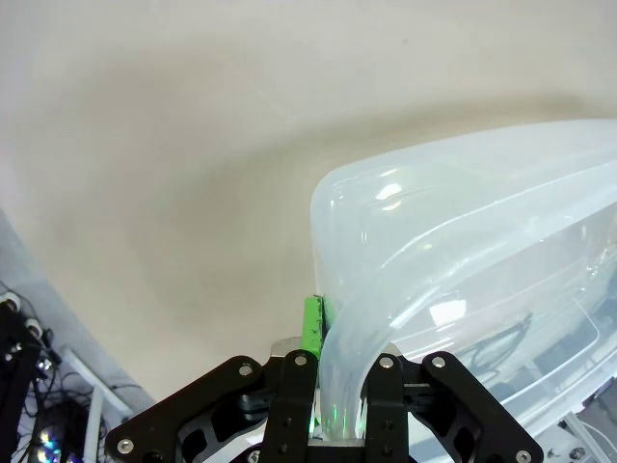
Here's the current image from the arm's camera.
Tell me: the surface at x=272, y=37 or the surface at x=277, y=254, which is nearer the camera? Format: JSON
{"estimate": "surface at x=272, y=37"}

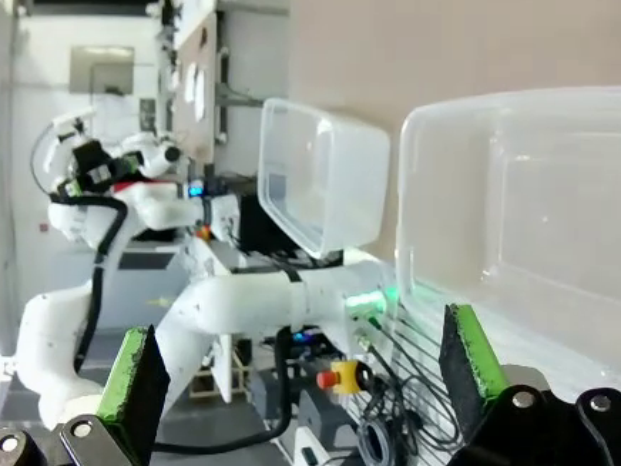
Tell me: the surface at x=76, y=154 or the surface at x=26, y=77, which is nearer the camera? Format: JSON
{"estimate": "surface at x=76, y=154"}

